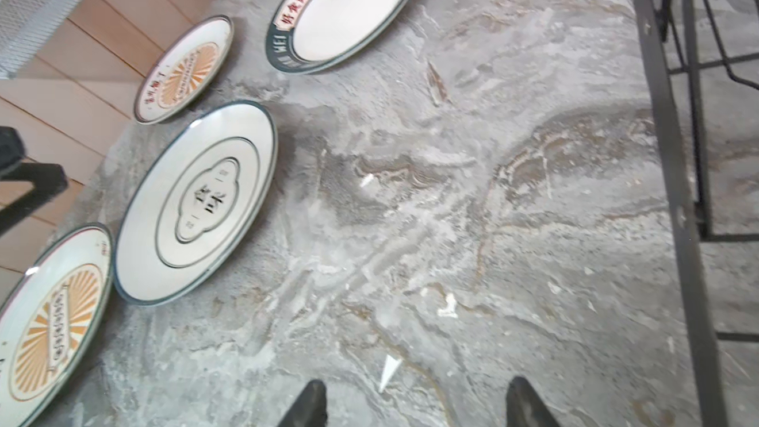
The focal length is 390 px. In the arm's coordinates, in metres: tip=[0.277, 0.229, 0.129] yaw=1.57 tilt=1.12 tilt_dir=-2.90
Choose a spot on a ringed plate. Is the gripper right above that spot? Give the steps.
Ringed plate: pixel (198, 202)
Spot straight below the gripper: (521, 426)
Gap right in the picture ~ -0.293 m
Gap up in the picture ~ 0.191 m
Picture right, in the arm's axes = (cos(yaw), sin(yaw)) = (cos(1.57), sin(1.57)) = (0.001, 1.000)
Picture up, in the arm's axes = (-sin(yaw), cos(yaw)) = (-1.000, 0.001)
Move = gap right * picture right + gap up * picture up = -0.293 * (0.001, 1.000) + 0.191 * (-1.000, 0.001) = (-0.191, -0.293) m
New position = tip + move = (0.277, 0.229) + (-0.191, -0.293) = (0.086, -0.064) m
Distance to move = sqrt((-0.191)**2 + (-0.293)**2) = 0.350 m
Lined up (within 0.02 m)? 0.350 >= 0.02, so no
